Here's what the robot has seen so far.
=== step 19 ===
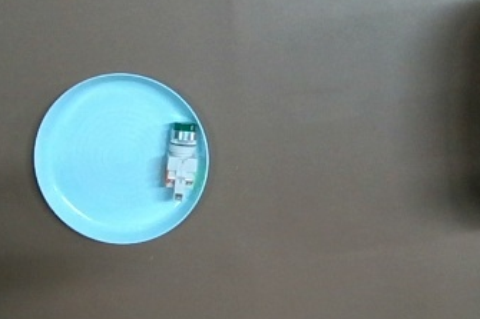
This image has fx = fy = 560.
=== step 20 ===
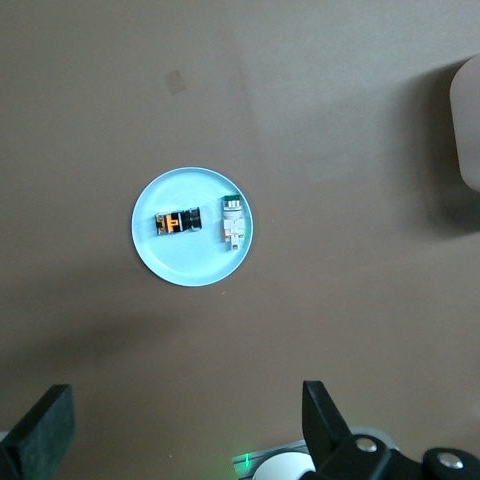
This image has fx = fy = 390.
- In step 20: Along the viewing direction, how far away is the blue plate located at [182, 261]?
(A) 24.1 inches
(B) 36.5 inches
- A
